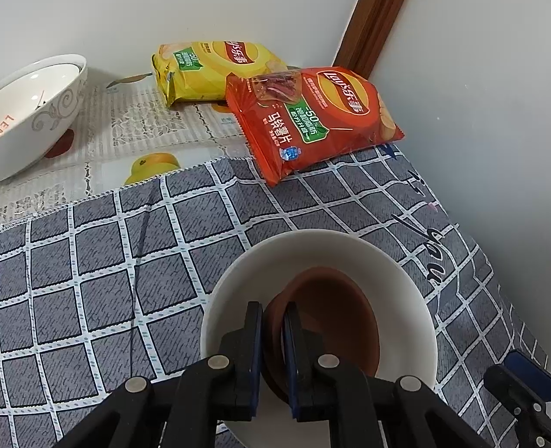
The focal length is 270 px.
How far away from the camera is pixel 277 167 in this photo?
20.7 cm

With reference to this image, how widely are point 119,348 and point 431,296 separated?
23.0 centimetres

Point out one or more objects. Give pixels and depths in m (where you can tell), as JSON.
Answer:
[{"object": "brown bowl", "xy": [332, 323], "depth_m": 0.135}, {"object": "patterned bowl", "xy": [15, 119]}, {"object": "white bowl", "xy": [318, 248], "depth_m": 0.141}, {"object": "fruit-print mat", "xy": [137, 123], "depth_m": 0.241}, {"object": "grey checked cloth", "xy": [80, 266], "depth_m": 0.144}]

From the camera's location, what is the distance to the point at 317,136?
0.22 meters

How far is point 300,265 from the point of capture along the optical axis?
0.458ft

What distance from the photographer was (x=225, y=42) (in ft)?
0.92

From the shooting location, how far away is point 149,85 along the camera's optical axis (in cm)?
29.1

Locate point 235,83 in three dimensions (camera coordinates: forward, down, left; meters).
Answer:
(0.229, -0.135, 0.038)

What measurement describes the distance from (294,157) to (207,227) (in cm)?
8.9

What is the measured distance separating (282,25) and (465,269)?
0.44 metres

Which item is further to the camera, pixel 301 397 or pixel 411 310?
pixel 411 310

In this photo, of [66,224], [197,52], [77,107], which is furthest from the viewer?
[197,52]

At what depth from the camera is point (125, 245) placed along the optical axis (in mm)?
161

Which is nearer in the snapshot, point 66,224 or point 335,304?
point 335,304

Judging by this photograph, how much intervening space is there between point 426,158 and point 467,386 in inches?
14.71

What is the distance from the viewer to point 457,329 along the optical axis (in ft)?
0.62

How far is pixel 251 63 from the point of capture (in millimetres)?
286

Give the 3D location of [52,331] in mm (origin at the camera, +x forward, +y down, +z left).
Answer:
(115, 66, 143)
